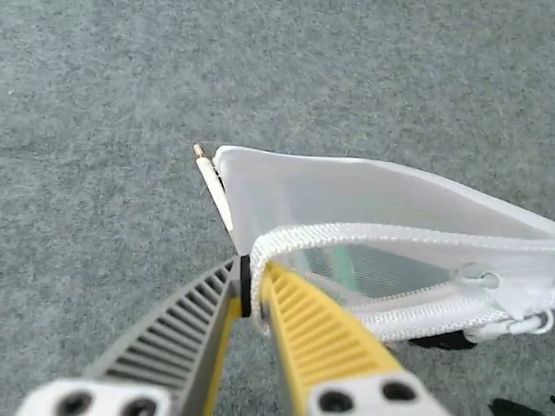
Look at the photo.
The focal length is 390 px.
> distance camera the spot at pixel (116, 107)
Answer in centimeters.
about 29.7 centimeters
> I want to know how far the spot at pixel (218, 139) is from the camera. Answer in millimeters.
about 307 millimeters
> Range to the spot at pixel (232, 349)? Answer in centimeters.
about 26.2 centimeters
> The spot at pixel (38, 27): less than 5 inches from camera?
no
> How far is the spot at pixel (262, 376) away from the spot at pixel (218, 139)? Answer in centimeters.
about 17.4 centimeters
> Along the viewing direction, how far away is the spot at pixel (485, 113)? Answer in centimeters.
about 37.6 centimeters
